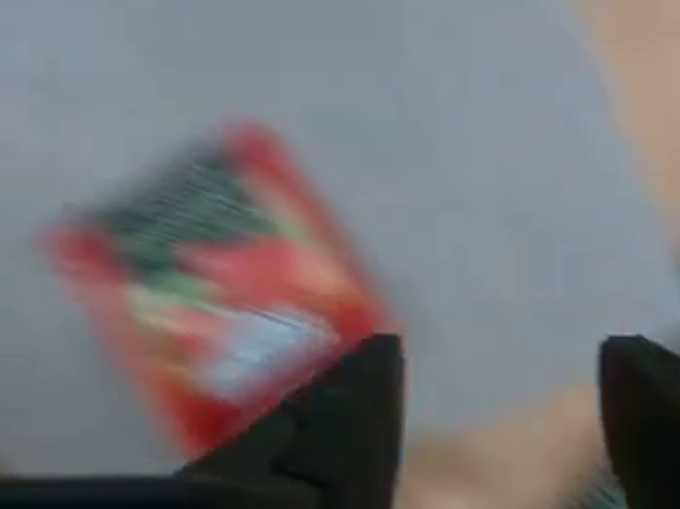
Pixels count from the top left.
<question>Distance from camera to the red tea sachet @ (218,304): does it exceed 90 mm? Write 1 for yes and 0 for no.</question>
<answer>1</answer>
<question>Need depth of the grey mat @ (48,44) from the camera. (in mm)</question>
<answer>203</answer>
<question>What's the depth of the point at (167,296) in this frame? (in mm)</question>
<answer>185</answer>
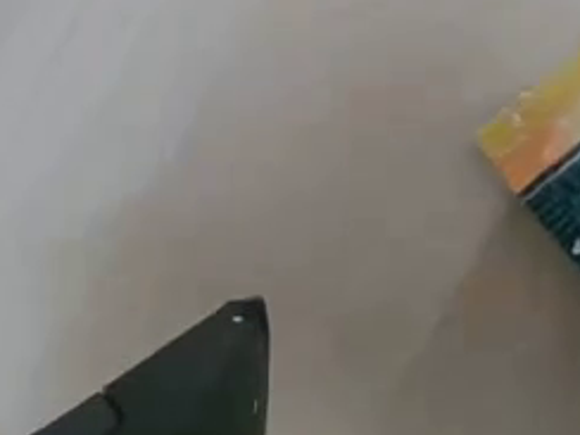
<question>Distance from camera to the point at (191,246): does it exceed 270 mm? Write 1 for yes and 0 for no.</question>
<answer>0</answer>
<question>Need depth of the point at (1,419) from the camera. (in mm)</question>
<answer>121</answer>
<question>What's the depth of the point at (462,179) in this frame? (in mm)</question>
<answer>108</answer>
